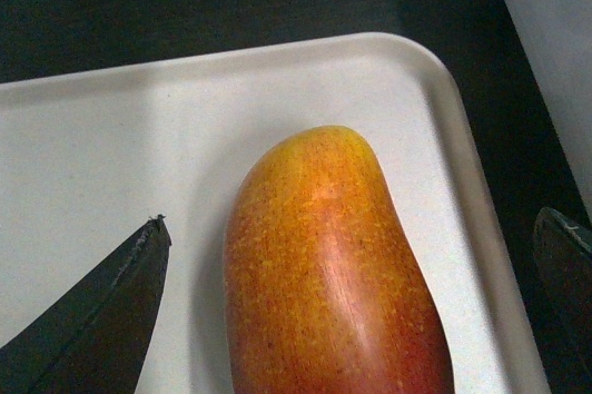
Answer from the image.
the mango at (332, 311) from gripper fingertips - 0.020 metres.
